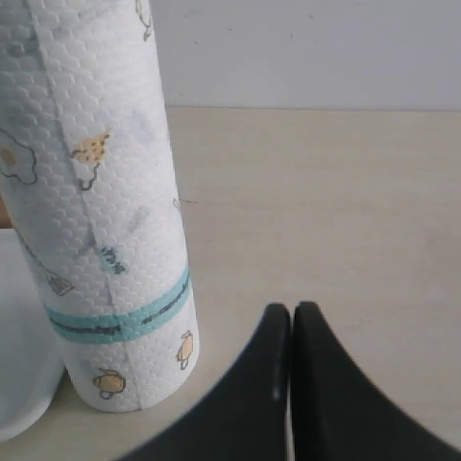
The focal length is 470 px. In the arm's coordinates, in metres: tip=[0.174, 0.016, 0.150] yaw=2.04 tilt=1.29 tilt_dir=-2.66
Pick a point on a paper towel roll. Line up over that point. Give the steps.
Paper towel roll: at (83, 167)
Spot straight below the gripper: below the image
Error right in the image ≈ -0.089 m
Error up in the image ≈ 0.096 m
Image right, in the arm's axes = (cos(yaw), sin(yaw)) = (cos(2.04), sin(2.04)) = (-0.452, 0.892)
Image up, in the arm's axes = (-sin(yaw), cos(yaw)) = (-0.892, -0.452)
Move = error right × image right + error up × image up = -0.089 × (-0.452, 0.892) + 0.096 × (-0.892, -0.452) = (-0.045, -0.123) m
New position = tip + move = (0.174, 0.016) + (-0.045, -0.123) = (0.129, -0.107) m
Distance to move = √((-0.045)² + (-0.123)²) = 0.131 m
Lined up before moving (within 0.02 m)? 0.131 ≥ 0.02, so no
